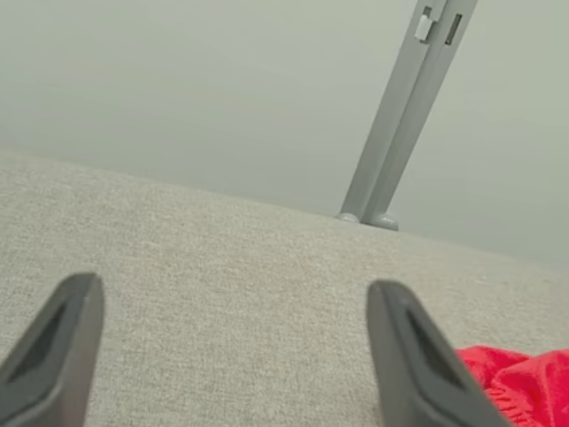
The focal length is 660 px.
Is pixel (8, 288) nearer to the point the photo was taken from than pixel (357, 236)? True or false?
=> True
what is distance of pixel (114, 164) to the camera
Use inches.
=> The range from the camera to pixel (114, 164) is 30.1 inches.
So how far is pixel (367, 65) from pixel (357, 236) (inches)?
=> The real-world distance between pixel (367, 65) and pixel (357, 236) is approximately 12.7 inches.
